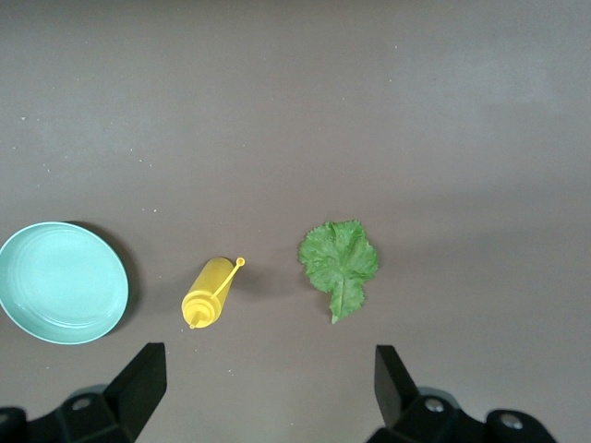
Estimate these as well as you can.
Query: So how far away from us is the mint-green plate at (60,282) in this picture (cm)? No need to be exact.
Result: It's about 56 cm away.
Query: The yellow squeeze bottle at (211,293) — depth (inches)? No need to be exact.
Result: 17 in.
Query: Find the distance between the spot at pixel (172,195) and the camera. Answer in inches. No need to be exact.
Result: 21 in or so.
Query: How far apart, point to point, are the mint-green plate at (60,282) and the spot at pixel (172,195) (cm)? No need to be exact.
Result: The distance is about 23 cm.
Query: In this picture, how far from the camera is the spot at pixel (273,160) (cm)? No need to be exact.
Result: Close to 54 cm.
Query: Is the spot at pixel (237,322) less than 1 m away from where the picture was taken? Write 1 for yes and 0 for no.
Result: 1
